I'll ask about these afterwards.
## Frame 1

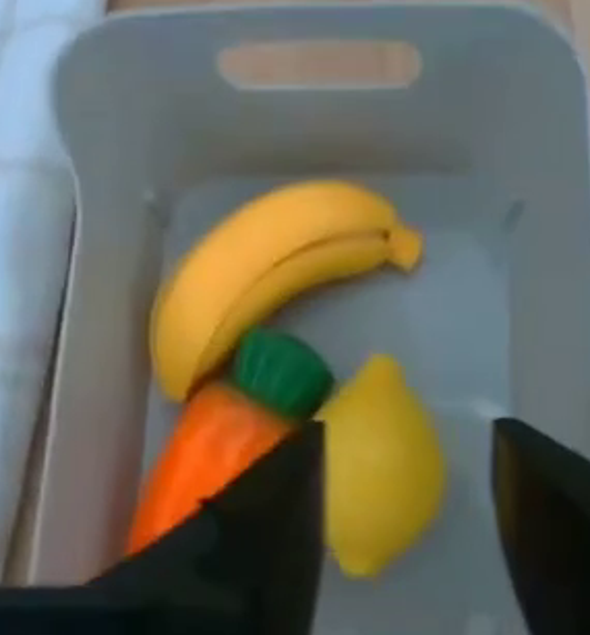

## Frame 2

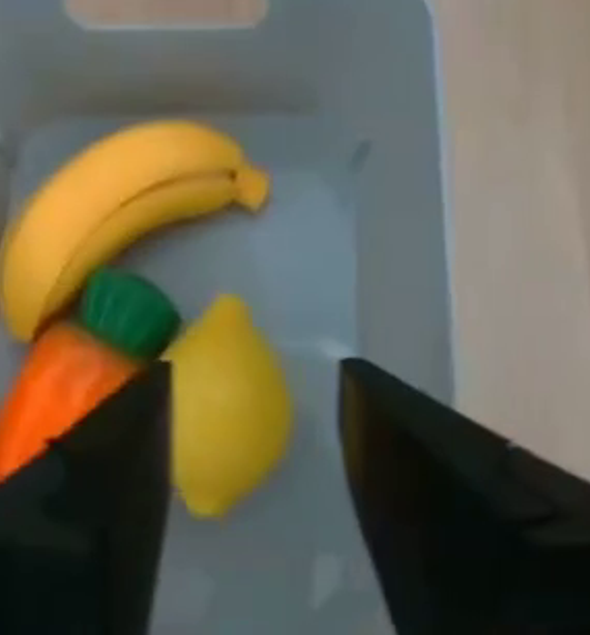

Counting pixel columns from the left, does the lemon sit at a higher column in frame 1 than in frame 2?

yes

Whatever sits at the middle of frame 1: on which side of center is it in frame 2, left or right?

left

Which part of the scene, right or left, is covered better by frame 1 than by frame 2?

left

